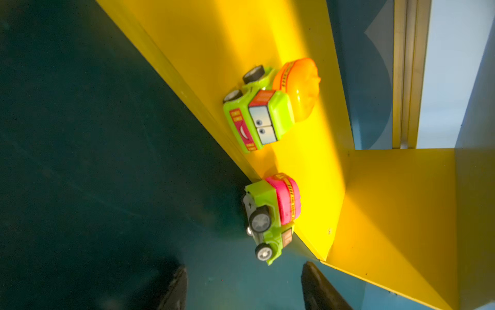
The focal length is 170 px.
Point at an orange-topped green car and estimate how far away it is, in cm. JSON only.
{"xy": [274, 101], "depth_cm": 7.6}
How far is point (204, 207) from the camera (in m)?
0.103
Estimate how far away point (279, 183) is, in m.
0.103
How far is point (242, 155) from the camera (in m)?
0.110
